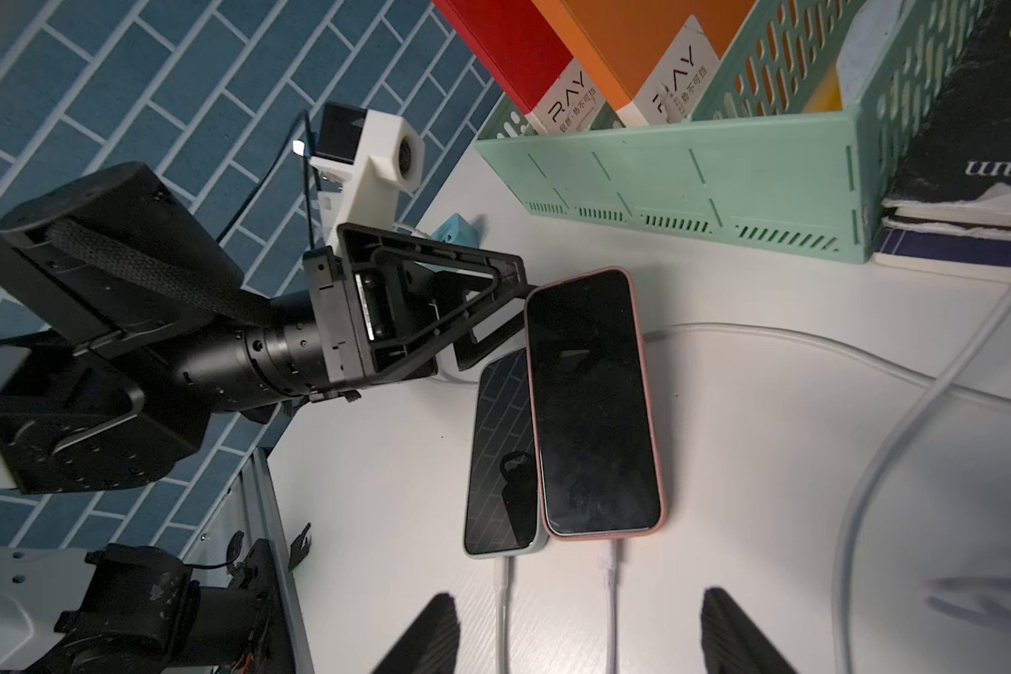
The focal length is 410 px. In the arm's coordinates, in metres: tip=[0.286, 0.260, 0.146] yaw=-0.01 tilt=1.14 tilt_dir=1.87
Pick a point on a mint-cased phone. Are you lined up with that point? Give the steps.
Mint-cased phone: at (501, 456)
Going straight down, the gripper lands at: (726, 630)
Gap right in the picture: about -0.138 m
Gap up in the picture: about 0.105 m
Picture right, in the arm's axes = (cos(yaw), sin(yaw)) = (cos(-0.01), sin(-0.01)) = (1.000, -0.010)
Picture up, in the arm's axes = (-sin(yaw), cos(yaw)) = (0.010, 1.000)
Move = gap right * picture right + gap up * picture up = -0.138 * (1.000, -0.010) + 0.105 * (0.010, 1.000) = (-0.137, 0.106) m
Goal = tip + move = (0.286, 0.260) + (-0.137, 0.106) = (0.149, 0.366) m
Length of the move = sqrt((-0.137)^2 + 0.106^2) = 0.173 m
Lined up (within 0.02 m)? 0.173 >= 0.02, so no
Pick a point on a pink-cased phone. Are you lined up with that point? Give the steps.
Pink-cased phone: at (592, 407)
Going straight down, the gripper lands at: (726, 630)
Gap right in the picture: about -0.044 m
Gap up in the picture: about 0.103 m
Picture right, in the arm's axes = (cos(yaw), sin(yaw)) = (cos(-0.01), sin(-0.01)) = (1.000, -0.010)
Picture up, in the arm's axes = (-sin(yaw), cos(yaw)) = (0.010, 1.000)
Move = gap right * picture right + gap up * picture up = -0.044 * (1.000, -0.010) + 0.103 * (0.010, 1.000) = (-0.043, 0.103) m
Goal = tip + move = (0.286, 0.260) + (-0.043, 0.103) = (0.243, 0.363) m
Length of the move = sqrt((-0.043)^2 + 0.103^2) = 0.112 m
Lined up (within 0.02 m)? 0.112 >= 0.02, so no
